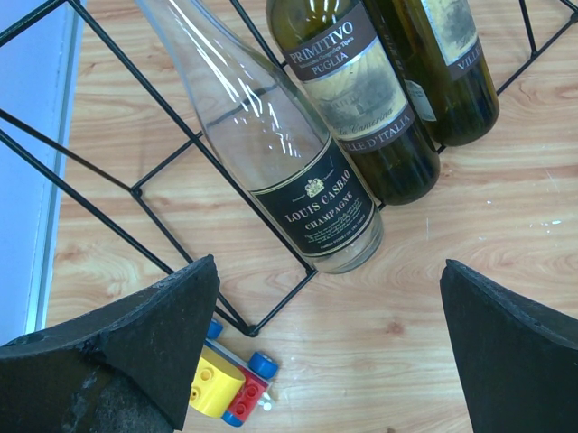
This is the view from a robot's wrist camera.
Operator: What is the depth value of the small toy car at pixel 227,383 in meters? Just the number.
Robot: 0.296
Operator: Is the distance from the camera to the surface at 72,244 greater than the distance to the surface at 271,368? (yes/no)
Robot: Yes
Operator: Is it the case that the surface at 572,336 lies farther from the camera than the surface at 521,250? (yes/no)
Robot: No
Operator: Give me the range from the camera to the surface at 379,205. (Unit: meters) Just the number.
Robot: 0.383
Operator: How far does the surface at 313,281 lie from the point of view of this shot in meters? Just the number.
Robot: 0.388
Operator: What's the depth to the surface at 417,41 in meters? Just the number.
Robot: 0.306
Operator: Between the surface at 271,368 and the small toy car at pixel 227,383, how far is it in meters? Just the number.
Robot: 0.065
